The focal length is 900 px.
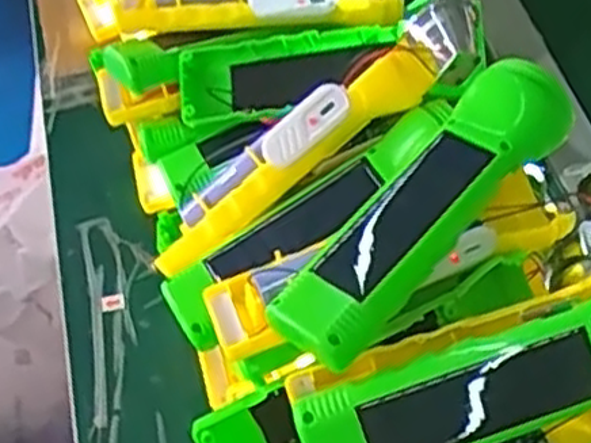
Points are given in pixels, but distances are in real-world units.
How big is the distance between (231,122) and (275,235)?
7.7cm

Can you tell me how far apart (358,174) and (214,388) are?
131 mm

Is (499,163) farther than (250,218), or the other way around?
(250,218)

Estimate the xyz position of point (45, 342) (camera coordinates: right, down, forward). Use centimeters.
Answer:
(-26.9, 13.1, 98.0)

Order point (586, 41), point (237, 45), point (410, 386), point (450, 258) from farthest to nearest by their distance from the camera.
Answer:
1. point (586, 41)
2. point (237, 45)
3. point (450, 258)
4. point (410, 386)

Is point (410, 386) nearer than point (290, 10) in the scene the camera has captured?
Yes

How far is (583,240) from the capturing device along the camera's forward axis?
0.41 meters

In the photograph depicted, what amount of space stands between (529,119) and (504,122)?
12 millimetres

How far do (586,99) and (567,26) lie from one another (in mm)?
134

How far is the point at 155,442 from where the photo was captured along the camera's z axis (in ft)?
1.49

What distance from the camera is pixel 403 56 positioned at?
0.42 m

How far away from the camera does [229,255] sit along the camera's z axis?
1.435ft

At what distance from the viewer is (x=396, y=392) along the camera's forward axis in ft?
1.12

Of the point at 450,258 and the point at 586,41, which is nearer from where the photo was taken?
the point at 450,258

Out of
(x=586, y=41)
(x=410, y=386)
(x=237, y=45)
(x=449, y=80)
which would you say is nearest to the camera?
(x=410, y=386)

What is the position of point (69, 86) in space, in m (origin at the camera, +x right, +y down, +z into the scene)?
(-0.148, -0.089, 0.607)

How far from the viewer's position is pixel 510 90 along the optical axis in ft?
1.31

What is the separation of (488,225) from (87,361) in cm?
23.4

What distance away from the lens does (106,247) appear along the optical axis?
0.53 meters

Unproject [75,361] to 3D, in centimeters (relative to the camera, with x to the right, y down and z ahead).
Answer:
(-11.9, 7.6, 49.2)

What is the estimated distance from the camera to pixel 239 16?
50.5 cm

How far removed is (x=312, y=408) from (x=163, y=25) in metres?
0.26

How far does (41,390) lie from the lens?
1.02m
